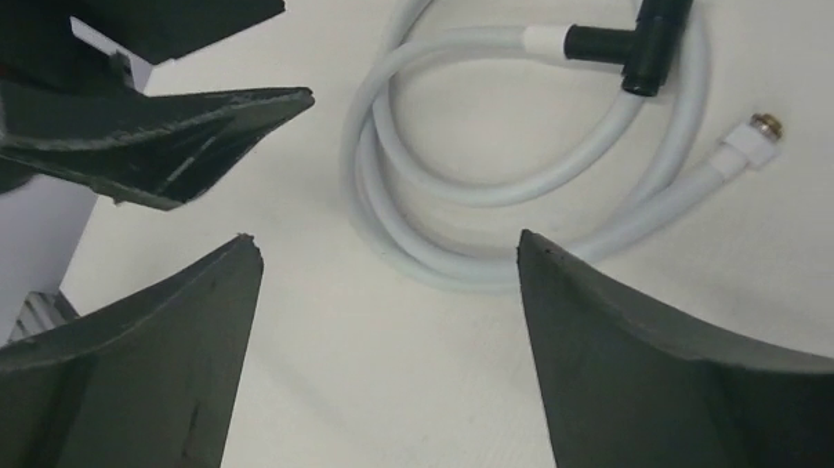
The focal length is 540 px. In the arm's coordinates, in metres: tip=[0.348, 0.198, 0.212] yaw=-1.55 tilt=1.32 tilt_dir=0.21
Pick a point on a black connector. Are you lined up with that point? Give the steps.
Black connector: at (645, 50)
Going straight down, the gripper lands at: (606, 318)
Gap right in the picture: about 0.050 m
Gap up in the picture: about 0.137 m
Picture right, in the arm's axes = (cos(yaw), sin(yaw)) = (cos(-1.55), sin(-1.55)) = (0.021, -1.000)
Picture up, in the arm's axes = (-sin(yaw), cos(yaw)) = (1.000, 0.021)
Move = gap right * picture right + gap up * picture up = 0.050 * (0.021, -1.000) + 0.137 * (1.000, 0.021) = (0.138, -0.047) m
Target = tip + move = (0.348, 0.198) + (0.138, -0.047) = (0.486, 0.151) m
Length of the move = sqrt(0.138^2 + (-0.047)^2) = 0.146 m
Lined up (within 0.02 m)? 0.146 >= 0.02, so no
